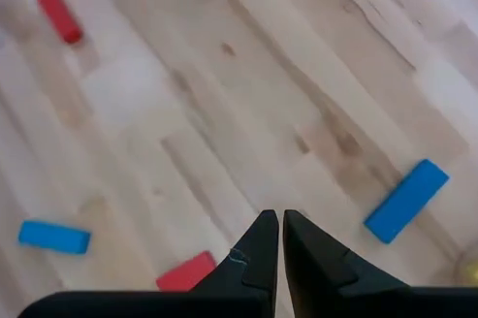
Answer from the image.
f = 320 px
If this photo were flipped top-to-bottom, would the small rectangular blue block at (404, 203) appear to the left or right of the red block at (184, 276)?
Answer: Right
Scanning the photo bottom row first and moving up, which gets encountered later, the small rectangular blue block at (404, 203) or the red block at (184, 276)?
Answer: The small rectangular blue block
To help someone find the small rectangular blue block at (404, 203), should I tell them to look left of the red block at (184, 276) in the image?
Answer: No
